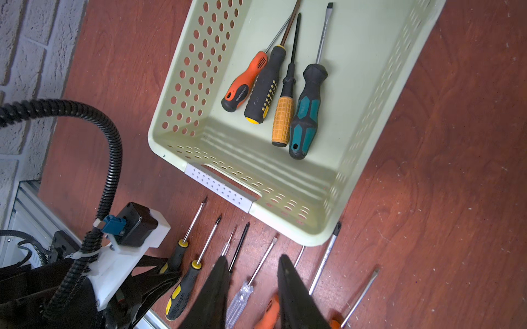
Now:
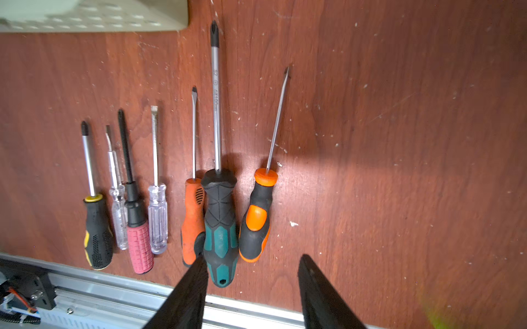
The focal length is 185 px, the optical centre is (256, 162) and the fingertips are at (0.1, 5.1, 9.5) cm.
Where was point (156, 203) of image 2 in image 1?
[241, 299]
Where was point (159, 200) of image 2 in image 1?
[244, 298]
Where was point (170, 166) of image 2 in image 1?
[263, 276]
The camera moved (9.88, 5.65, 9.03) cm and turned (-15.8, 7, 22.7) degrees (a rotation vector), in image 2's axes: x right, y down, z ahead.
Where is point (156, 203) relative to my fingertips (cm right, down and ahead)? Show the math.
Same point in image 1: (241, 299)
Lens distortion: small
Corrected for the turn = (241, 299) rotated by (15.8, -7, -22.7) degrees = (260, 233)
Parallax in x = 260 - 156 = 104 px
Pixels from centre = 260 - 256 = 4 px
Depth = (focal length * move right - pixels from centre * move ahead) / parallax = (185 * 9.88 - 4 * 9.03) / 104 = (1827.8 - 36.12) / 104 = 1791.68 / 104 = 17.2 cm
Right of the camera ~ -9.3 cm
Down from the camera ~ 3.6 cm
From the fingertips = (right, down, depth) - fingertips = (-9.3, 3.6, 17.2) - (0.1, 5.1, 9.5) = (-9.4, -1.5, 7.7) cm
If I closed now, would that point be between the fingertips? no
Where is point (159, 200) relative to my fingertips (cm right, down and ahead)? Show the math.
Same point in image 1: (244, 298)
Lens distortion: small
Corrected for the turn = (244, 298) rotated by (15.8, -7, -22.7) degrees = (262, 231)
Parallax in x = 262 - 159 = 103 px
Pixels from centre = 262 - 256 = 6 px
Depth = (focal length * move right - pixels from centre * move ahead) / parallax = (185 * 9.88 - 6 * 9.03) / 103 = (1827.8 - 54.18) / 103 = 1773.62 / 103 = 17.2 cm
Right of the camera ~ -9.0 cm
Down from the camera ~ 3.3 cm
From the fingertips = (right, down, depth) - fingertips = (-9.0, 3.3, 17.2) - (0.1, 5.1, 9.5) = (-9.1, -1.8, 7.7) cm
If I closed now, would that point be between the fingertips? no
